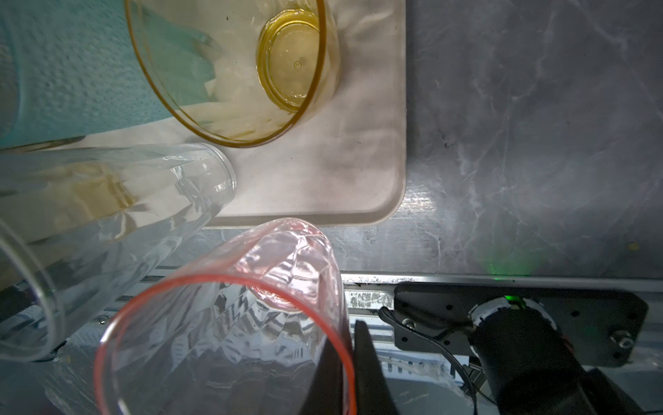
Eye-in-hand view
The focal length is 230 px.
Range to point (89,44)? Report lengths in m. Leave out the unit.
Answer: 0.10
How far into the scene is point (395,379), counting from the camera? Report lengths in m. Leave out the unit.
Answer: 0.26
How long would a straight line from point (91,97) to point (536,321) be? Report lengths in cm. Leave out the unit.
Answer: 32
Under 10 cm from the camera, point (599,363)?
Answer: no
